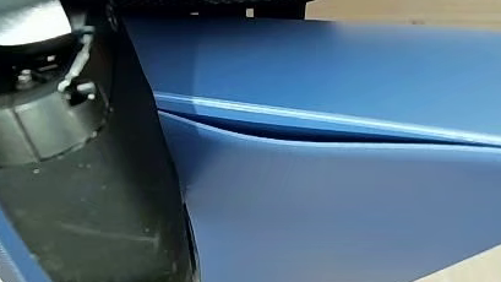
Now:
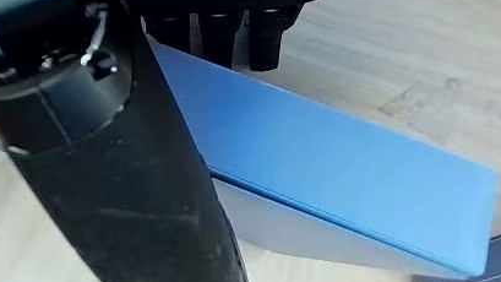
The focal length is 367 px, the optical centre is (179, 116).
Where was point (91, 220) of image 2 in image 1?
on the gripper
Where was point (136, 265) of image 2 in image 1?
on the gripper
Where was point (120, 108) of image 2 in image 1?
moved
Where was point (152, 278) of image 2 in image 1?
on the gripper
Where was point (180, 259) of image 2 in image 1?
on the gripper
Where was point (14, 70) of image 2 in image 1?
on the gripper
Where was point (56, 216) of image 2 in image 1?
on the gripper
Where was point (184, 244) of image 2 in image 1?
on the gripper
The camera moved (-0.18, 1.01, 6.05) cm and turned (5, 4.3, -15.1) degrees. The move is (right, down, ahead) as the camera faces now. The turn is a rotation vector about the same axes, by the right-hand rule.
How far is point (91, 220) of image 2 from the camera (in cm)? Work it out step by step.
Match in image 1: it moves with the camera, so can't triangulate
Depth by eye ≈ 6.3 cm
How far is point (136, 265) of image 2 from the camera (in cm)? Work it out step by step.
Match in image 1: it moves with the camera, so can't triangulate
Depth by eye ≈ 7.1 cm
